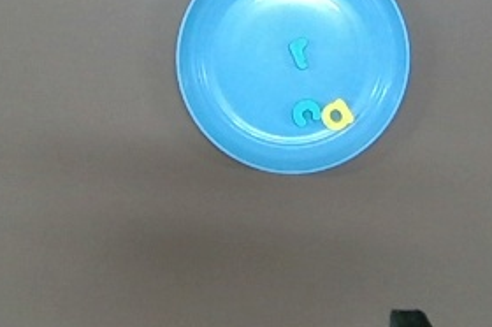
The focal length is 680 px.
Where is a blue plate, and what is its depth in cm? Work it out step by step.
Pixel: (292, 37)
Edge pixels: (178, 58), (408, 58)
Apparent size = 408 - 178 = 230 px
Physical size ~ 19.5 cm
Distance from the camera = focal length * physical size / apparent size = 680 * 19.5 / 230 = 57.7 cm
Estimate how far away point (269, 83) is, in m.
0.60
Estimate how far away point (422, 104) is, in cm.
60.1
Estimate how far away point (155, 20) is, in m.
0.60
